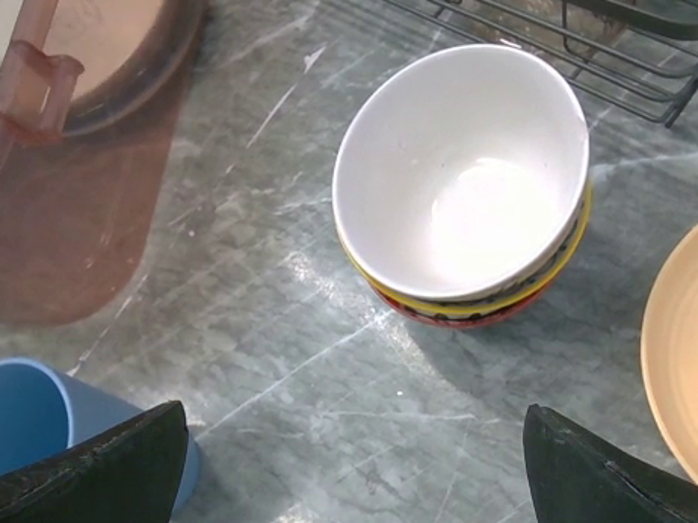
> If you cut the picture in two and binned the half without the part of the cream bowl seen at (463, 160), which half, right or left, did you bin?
left
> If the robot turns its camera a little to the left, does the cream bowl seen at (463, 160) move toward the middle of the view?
no
